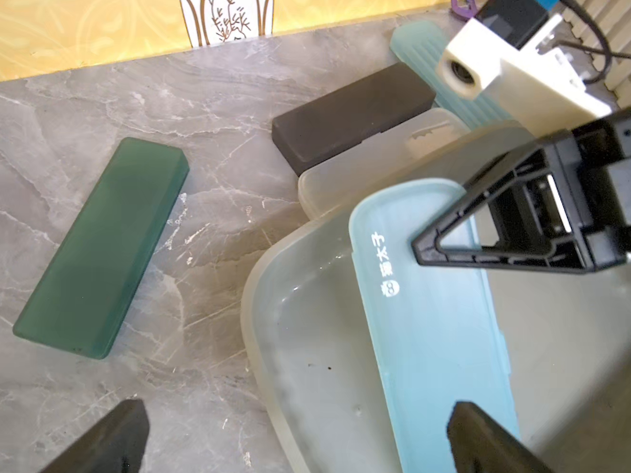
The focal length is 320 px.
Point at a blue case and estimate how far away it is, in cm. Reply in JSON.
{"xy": [437, 339], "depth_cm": 20.1}
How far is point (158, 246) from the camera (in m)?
0.310
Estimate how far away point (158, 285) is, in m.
0.293
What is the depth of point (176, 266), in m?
0.303
